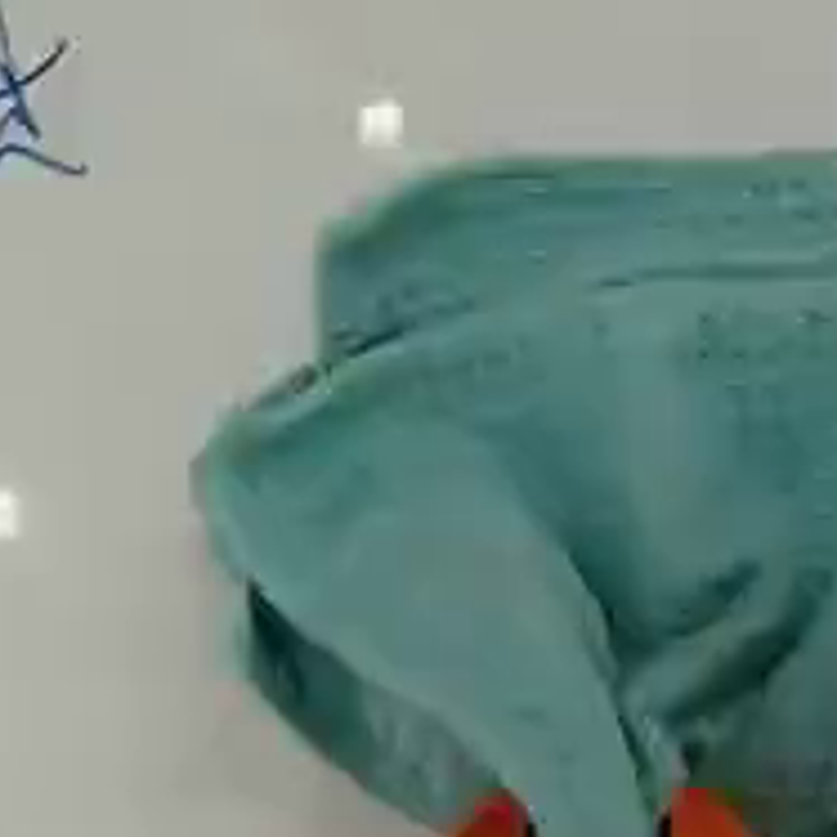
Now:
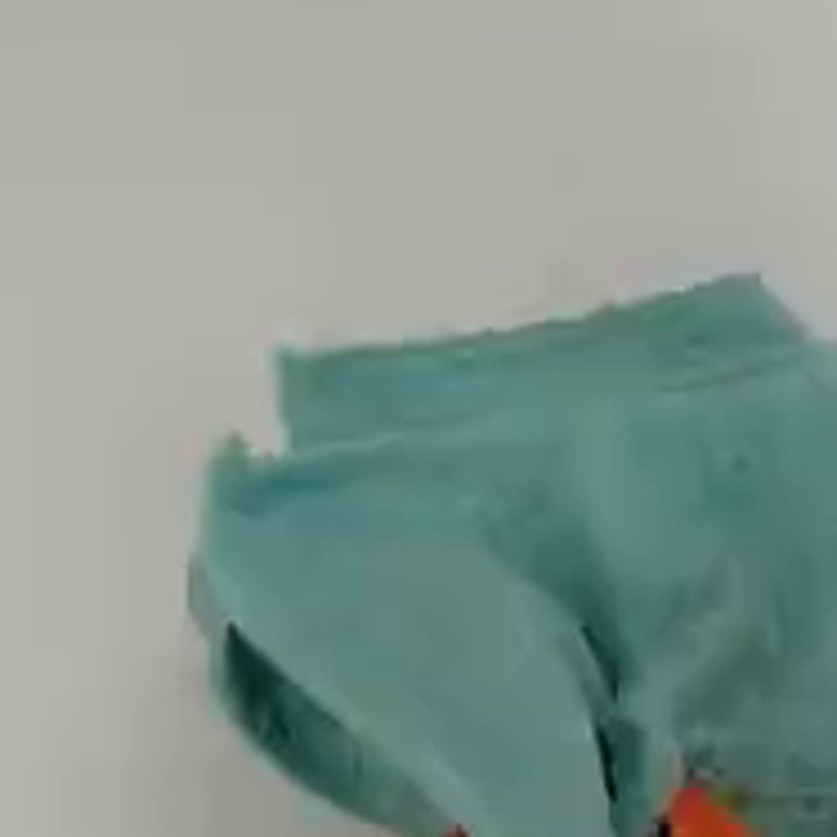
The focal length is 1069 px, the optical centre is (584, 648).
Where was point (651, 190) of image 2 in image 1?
out of view
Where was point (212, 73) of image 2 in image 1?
out of view
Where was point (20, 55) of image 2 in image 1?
out of view
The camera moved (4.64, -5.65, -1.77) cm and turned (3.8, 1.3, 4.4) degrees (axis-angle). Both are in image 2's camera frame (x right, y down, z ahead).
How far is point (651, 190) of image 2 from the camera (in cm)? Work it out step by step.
Match in image 1: out of view, so can't triangulate
Estimated depth ≈ 30.0 cm
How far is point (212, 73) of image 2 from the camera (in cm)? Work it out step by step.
Match in image 1: out of view, so can't triangulate
Estimated depth ≈ 31.3 cm
